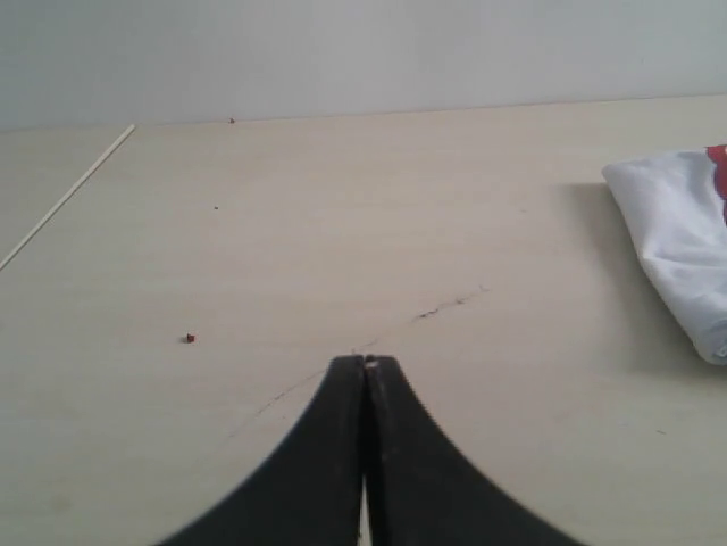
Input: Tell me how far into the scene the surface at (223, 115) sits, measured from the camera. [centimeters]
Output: 68.3 centimeters
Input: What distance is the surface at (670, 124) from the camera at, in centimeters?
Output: 59.3 centimeters
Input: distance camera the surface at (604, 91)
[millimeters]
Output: 656 millimeters
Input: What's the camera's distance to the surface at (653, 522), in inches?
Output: 10.2 inches
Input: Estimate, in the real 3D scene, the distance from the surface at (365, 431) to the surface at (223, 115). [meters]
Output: 0.640 meters
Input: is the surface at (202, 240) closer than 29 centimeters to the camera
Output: no
